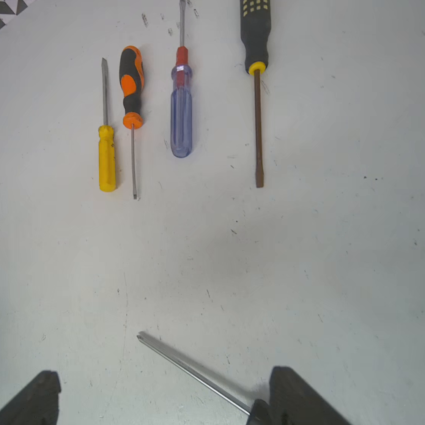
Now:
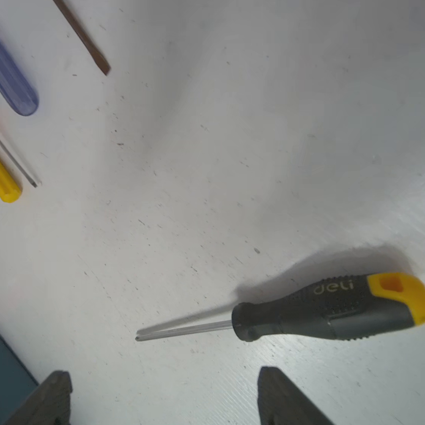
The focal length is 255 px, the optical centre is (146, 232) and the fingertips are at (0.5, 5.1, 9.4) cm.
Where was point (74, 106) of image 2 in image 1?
[216, 181]
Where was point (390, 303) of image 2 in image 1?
out of view
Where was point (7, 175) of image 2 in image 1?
[114, 171]
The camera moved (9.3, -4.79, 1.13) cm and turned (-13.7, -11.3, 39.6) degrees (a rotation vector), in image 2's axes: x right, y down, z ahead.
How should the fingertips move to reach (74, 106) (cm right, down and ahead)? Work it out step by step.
Match in image 1: (216, 181)
Lens distortion: small
Corrected for the turn = (216, 181) rotated by (13.7, 11.3, -39.6) degrees = (199, 54)
Parallax in x = 199 - 74 = 125 px
Pixels from centre = 199 - 146 = 53 px
Depth = (focal length × move right - pixels from centre × move ahead) / parallax = (255 × 9.3 - 53 × 1.13) / 125 = (2371.5 - 59.89) / 125 = 2311.61 / 125 = 18.5 cm
Right of the camera ≈ -5.2 cm
Down from the camera ≈ -8.6 cm
Offset = (right, down, depth) - fingertips = (-5.2, -8.6, 18.5) - (0.5, 5.1, 9.4) = (-5.7, -13.7, 9.1) cm
Between the fingers? no
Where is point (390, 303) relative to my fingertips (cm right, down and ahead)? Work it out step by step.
Match in image 1: out of view, so can't triangulate
Estimated depth ≈ 10.7 cm
Right of the camera ≈ 10.3 cm
Down from the camera ≈ 2.8 cm
Offset = (right, down, depth) - fingertips = (10.3, 2.8, 10.7) - (0.5, 5.1, 9.4) = (9.8, -2.3, 1.3) cm
Between the fingers? no
